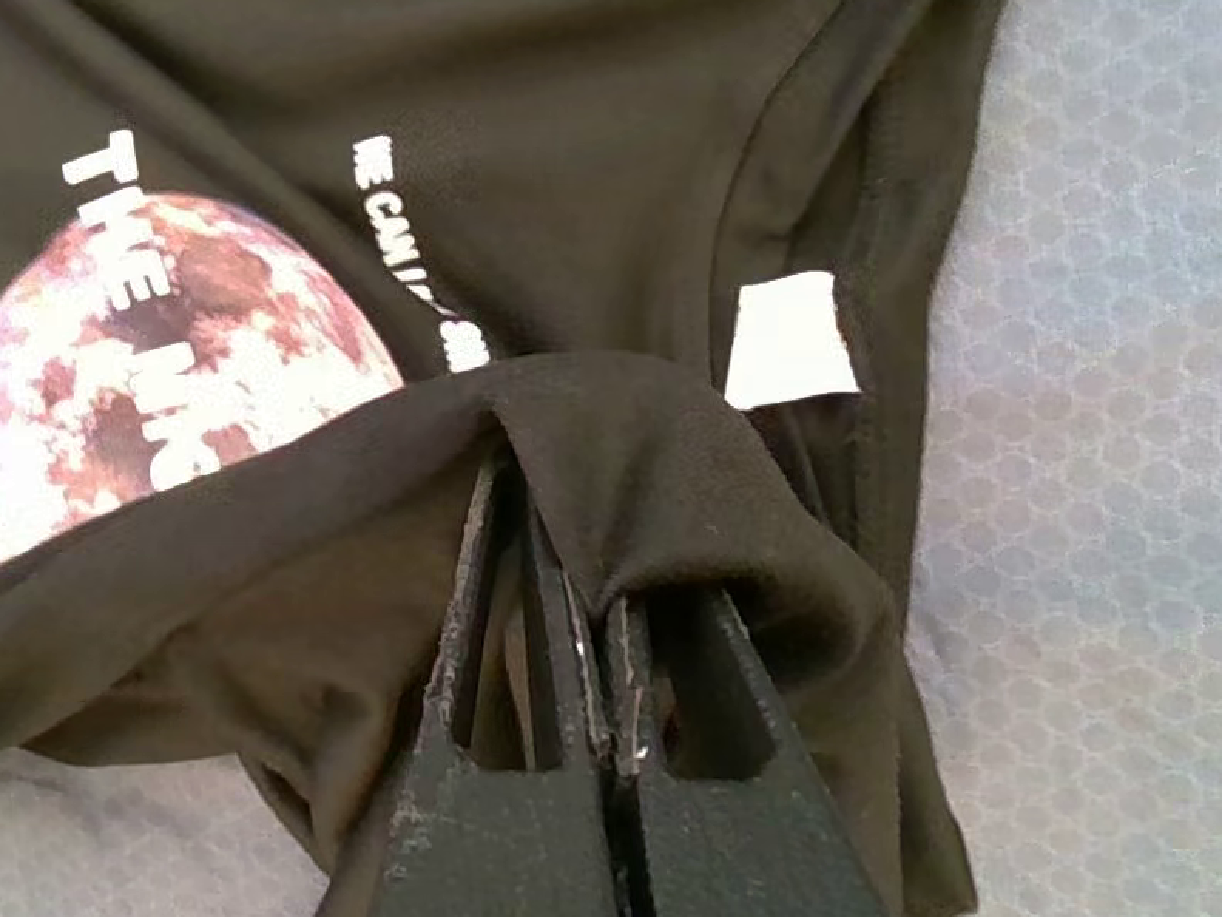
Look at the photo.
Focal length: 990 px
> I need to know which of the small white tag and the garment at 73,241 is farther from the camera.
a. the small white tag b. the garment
b. the garment
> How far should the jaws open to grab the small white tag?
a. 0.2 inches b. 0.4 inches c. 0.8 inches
c. 0.8 inches
